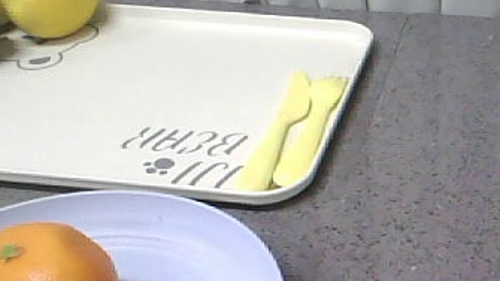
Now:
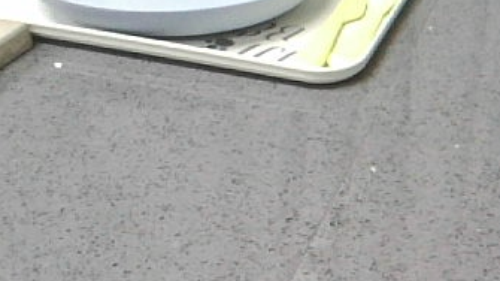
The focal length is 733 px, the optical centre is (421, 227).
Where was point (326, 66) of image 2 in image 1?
[270, 185]
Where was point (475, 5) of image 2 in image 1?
[423, 85]
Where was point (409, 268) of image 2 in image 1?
out of view
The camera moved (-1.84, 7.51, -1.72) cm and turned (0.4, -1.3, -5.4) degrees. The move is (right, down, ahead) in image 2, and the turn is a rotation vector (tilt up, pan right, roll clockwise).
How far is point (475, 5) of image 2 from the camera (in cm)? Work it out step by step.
Same point in image 1: (423, 85)
Lens distortion: small
With the camera's turn undone = (423, 85) rotated by (-0.4, 1.3, 5.4) degrees = (453, 92)
Disparity in y = 92 − 5 = 87 px
Pixels from centre = 92 − 227 = -135 px
Depth = (focal length × move down − pixels from centre × move ahead) / disparity = (733 × 7.51 − (-135) × (-1.72)) / 87 = (5504.83 − 232.2) / 87 = 5272.63 / 87 = 60.6 cm
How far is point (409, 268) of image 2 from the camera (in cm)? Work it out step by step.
Same point in image 1: out of view, so can't triangulate
Depth ≈ 35.3 cm
